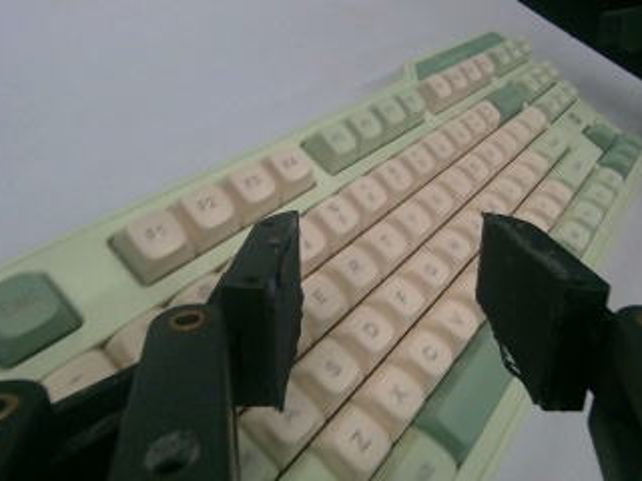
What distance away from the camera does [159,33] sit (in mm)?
257

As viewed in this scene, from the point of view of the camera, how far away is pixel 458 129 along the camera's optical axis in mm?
216

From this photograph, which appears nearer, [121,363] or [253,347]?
[253,347]

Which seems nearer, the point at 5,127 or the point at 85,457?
the point at 85,457

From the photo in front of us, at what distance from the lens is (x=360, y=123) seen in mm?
190

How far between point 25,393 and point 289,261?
0.048m

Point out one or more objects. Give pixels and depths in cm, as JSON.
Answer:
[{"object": "green escape key", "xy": [19, 317], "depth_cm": 10.8}]

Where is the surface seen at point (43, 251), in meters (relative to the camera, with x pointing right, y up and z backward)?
(-0.079, -0.003, -0.128)

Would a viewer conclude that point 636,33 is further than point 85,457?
Yes

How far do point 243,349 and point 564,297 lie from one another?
2.17 inches

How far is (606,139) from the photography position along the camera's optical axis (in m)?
0.273

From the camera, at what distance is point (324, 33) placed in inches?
12.16

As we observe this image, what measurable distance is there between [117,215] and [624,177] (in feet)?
0.885

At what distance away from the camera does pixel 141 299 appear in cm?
12.8

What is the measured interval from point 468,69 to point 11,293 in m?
0.243

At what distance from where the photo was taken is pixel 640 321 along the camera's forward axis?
6.5 centimetres

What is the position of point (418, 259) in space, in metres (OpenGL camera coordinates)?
(0.037, -0.007, -0.163)

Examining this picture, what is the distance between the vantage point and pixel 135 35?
0.250 meters
